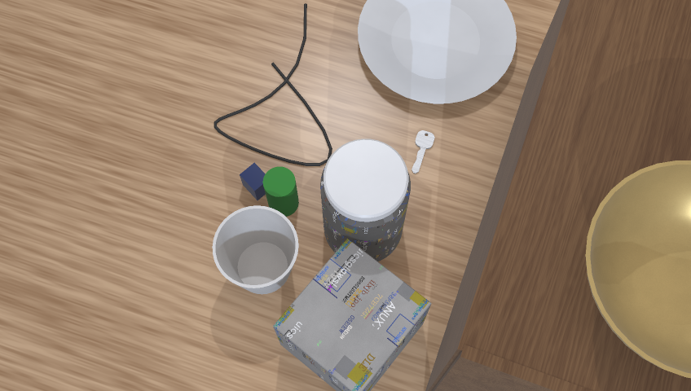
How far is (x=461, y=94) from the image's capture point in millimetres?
944

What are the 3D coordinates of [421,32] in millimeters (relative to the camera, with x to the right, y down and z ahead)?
(90, -193, 987)

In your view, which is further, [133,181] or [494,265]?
[133,181]

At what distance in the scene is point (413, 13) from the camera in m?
0.996

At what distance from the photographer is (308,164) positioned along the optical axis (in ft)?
3.049

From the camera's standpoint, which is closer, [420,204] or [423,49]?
[420,204]

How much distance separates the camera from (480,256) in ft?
2.279

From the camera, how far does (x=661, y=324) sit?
1.913 feet

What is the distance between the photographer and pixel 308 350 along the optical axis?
2.504 feet

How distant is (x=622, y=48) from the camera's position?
664 millimetres

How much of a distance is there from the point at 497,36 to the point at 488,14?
31 mm

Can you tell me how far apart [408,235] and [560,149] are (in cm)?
29.7

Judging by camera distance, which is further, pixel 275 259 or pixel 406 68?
pixel 406 68

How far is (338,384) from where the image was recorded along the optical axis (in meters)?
0.781

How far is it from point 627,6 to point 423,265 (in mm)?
346

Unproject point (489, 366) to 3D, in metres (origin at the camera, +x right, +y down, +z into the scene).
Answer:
(0.099, 0.118, 0.577)

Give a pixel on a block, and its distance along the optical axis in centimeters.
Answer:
[253,181], 89.3 centimeters

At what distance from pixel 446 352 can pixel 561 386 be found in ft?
0.498

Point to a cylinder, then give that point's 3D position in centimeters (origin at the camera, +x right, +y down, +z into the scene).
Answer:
(281, 190), at (-6.5, -0.5, 85.5)
